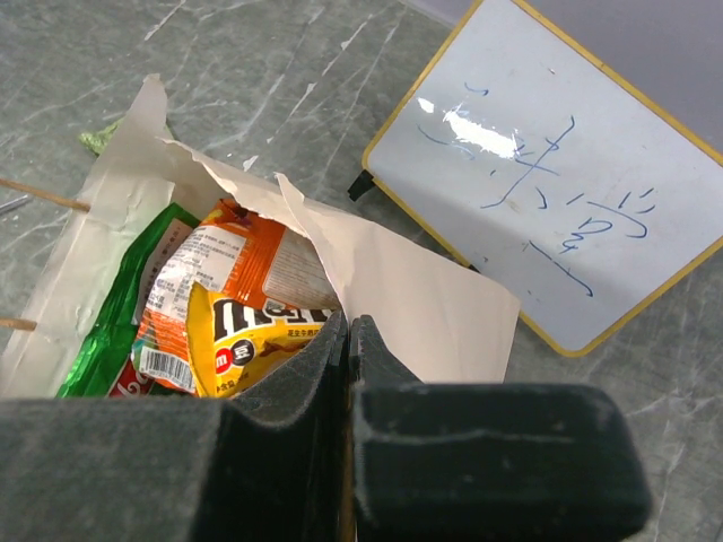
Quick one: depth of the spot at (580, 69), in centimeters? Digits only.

37.9

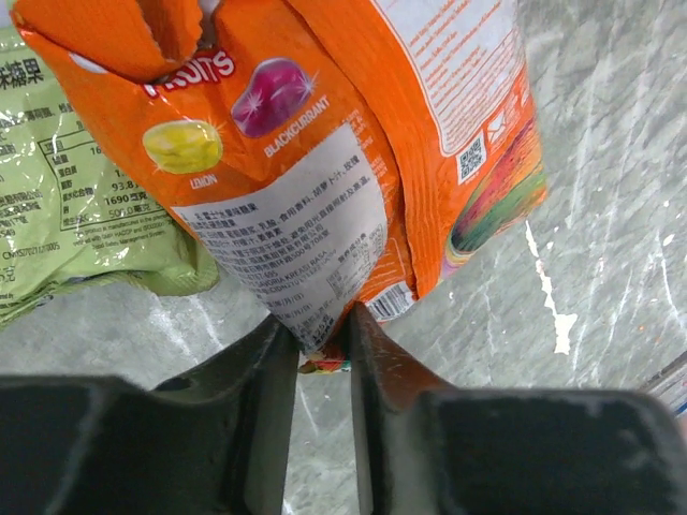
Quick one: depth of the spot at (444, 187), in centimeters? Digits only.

11.7

